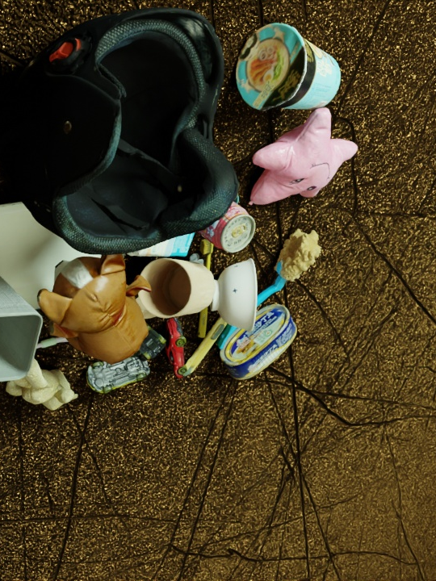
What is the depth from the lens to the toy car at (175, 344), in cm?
119.3
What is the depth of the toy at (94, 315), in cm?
94.7
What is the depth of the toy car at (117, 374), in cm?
114.8
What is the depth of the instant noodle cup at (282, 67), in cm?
100.6
